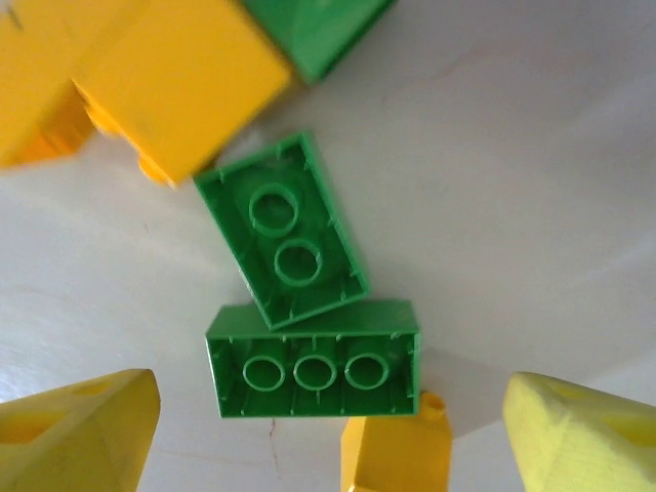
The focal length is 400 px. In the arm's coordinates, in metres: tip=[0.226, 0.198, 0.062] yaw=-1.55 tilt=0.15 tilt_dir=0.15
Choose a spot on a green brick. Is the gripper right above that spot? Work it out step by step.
Green brick: at (315, 31)
Spot straight below the gripper: (333, 334)
Offset right in the picture ≈ -0.003 m
Offset up in the picture ≈ 0.077 m
Picture right, in the arm's axes = (cos(yaw), sin(yaw)) = (cos(-1.55), sin(-1.55)) = (0.021, -1.000)
Picture up, in the arm's axes = (-sin(yaw), cos(yaw)) = (1.000, 0.021)
Move = offset right × picture right + offset up × picture up = -0.003 × (0.021, -1.000) + 0.077 × (1.000, 0.021) = (0.077, 0.005) m
Goal = tip + move = (0.226, 0.198) + (0.077, 0.005) = (0.303, 0.203) m
Distance to move = √(0.077² + 0.005²) = 0.077 m
Lined up (within 0.02 m)? 0.077 ≥ 0.02, so no
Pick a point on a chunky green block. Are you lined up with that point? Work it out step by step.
Chunky green block: at (344, 363)
Spot straight below the gripper: (333, 334)
Offset right in the picture ≈ 0.004 m
Offset up in the picture ≈ -0.012 m
Picture right, in the arm's axes = (cos(yaw), sin(yaw)) = (cos(-1.55), sin(-1.55)) = (0.021, -1.000)
Picture up, in the arm's axes = (-sin(yaw), cos(yaw)) = (1.000, 0.021)
Move = offset right × picture right + offset up × picture up = 0.004 × (0.021, -1.000) + (-0.012) × (1.000, 0.021) = (-0.012, -0.004) m
Goal = tip + move = (0.226, 0.198) + (-0.012, -0.004) = (0.214, 0.194) m
Distance to move = √((-0.012)² + (-0.004)²) = 0.013 m
Lined up (within 0.02 m)? 0.013 < 0.02, so yes
